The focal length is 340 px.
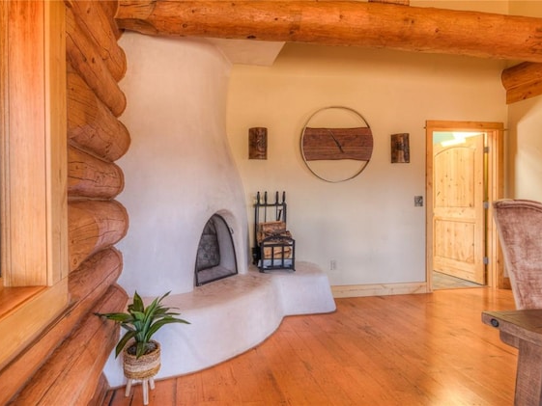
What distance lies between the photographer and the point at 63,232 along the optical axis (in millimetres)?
1254

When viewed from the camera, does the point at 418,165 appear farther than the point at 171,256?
Yes

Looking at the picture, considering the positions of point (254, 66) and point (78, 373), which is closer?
point (78, 373)

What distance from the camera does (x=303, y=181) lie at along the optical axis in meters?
3.93

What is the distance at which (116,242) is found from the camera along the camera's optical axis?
2.31 meters

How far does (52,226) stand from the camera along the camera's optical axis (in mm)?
1142

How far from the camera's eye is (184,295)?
2.60 meters

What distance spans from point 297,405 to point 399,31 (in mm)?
2634

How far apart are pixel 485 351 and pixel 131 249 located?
2.73m

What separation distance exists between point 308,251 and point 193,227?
169cm

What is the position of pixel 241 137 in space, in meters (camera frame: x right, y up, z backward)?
(-0.33, 0.73, -3.81)

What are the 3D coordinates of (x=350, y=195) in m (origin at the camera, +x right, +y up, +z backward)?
(0.94, 0.09, -4.03)

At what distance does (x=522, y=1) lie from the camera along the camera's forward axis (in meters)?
3.38

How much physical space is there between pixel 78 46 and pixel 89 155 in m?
0.55

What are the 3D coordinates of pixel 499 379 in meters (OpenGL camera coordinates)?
(1.47, -1.14, -2.17)

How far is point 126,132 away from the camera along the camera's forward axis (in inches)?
94.8

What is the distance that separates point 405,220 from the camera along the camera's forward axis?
13.6 feet

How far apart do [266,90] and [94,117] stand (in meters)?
2.42

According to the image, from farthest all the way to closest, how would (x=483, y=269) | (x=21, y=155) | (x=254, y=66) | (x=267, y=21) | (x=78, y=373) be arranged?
(x=483, y=269) → (x=254, y=66) → (x=267, y=21) → (x=78, y=373) → (x=21, y=155)

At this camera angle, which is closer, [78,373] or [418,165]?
[78,373]

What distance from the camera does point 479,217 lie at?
4.54 m

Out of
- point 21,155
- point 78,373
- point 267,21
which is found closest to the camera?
point 21,155

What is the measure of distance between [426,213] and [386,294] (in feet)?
3.63
